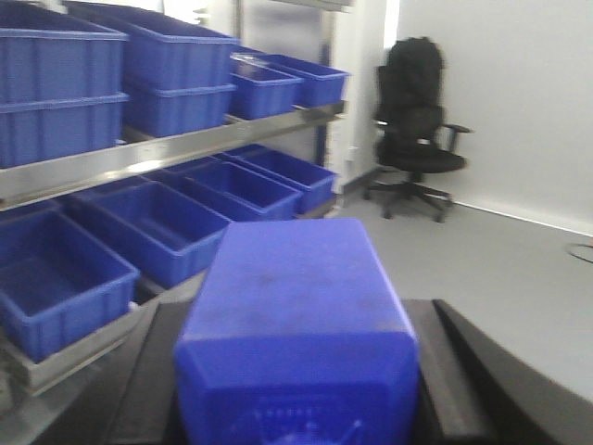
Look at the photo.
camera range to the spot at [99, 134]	44.3 inches
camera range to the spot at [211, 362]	2.9 inches
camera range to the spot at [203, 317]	3.2 inches
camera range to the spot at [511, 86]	136.5 inches
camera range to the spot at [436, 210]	142.7 inches
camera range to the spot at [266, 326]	3.1 inches
